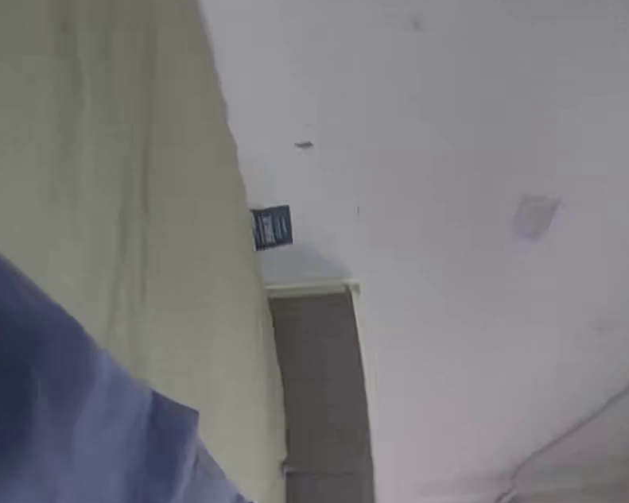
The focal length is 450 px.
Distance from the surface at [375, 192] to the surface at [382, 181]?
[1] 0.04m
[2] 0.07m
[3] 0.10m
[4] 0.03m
1
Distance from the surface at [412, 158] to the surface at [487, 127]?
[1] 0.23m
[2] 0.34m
1
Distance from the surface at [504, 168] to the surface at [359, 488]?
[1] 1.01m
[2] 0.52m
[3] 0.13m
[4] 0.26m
1
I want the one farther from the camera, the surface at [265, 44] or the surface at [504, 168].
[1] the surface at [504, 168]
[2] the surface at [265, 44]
1
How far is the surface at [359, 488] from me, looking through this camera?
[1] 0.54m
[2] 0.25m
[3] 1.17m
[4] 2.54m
3
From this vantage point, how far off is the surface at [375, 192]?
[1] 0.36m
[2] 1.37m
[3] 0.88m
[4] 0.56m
2
